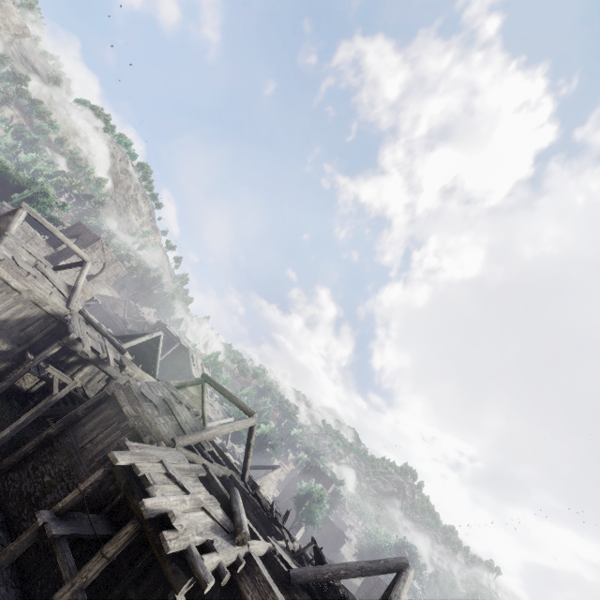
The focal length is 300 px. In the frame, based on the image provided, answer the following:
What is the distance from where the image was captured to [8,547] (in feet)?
28.9

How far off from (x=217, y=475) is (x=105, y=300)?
54224mm

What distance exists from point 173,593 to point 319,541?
52.5 metres

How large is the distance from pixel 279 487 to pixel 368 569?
7932 centimetres

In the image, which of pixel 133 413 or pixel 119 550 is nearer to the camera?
pixel 119 550

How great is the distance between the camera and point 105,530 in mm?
10227

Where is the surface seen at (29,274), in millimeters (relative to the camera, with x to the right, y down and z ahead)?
(-15707, -1497, 17422)

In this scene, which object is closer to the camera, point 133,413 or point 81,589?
point 81,589

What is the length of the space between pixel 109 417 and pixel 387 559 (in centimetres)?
1317

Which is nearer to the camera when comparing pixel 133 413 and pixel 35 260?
pixel 133 413

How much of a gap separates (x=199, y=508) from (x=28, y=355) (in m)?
15.1

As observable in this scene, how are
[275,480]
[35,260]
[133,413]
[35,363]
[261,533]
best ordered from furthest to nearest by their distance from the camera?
[275,480], [35,260], [35,363], [261,533], [133,413]

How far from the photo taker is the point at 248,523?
40.0 ft

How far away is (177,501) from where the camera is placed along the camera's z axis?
356 inches

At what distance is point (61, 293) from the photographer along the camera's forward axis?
19.3 meters

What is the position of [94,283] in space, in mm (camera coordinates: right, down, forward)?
(-25980, -2071, 37875)

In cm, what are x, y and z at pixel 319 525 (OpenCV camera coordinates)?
(245, 2875, 3825)

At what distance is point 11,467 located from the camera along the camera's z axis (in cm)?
1278

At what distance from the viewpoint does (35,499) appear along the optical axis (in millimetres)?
11820

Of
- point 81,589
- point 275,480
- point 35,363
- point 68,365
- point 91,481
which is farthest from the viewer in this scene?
point 275,480

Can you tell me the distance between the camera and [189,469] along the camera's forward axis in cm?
1128

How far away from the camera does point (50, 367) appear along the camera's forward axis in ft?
40.0

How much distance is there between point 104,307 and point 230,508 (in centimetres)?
5072
